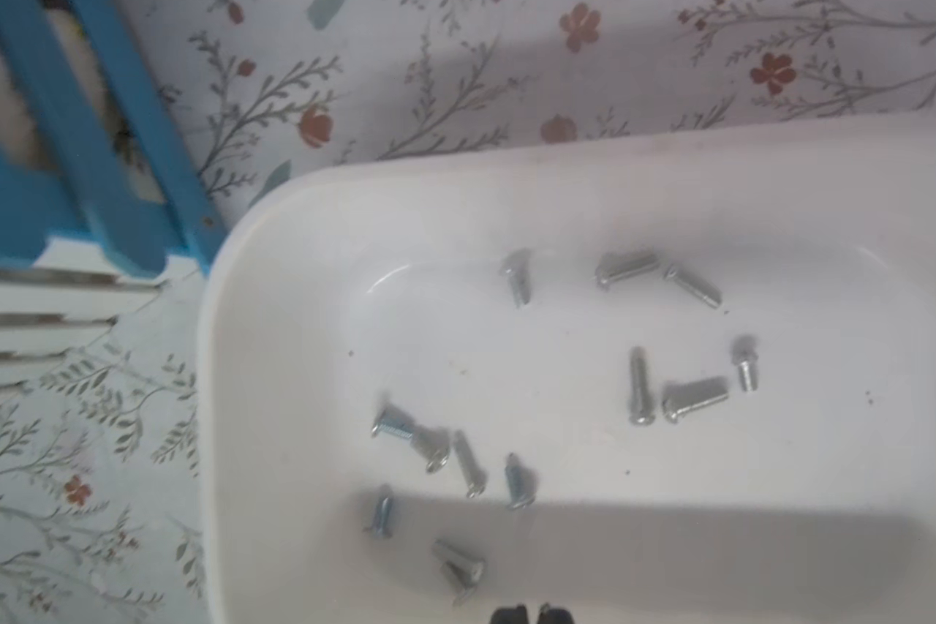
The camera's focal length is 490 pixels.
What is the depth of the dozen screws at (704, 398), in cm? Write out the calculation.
Real size ~ 2.5 cm
Edge pixels: (661, 404), (728, 395)
Size in the image = sqrt((728 - 661)**2 + (404 - 395)**2) = 68 px
Distance from the camera = focal length * real size / size in the image = 490 * 2.5 / 68 = 18.0 cm
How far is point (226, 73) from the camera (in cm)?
22.0
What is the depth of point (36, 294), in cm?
18.2
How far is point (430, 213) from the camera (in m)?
0.167
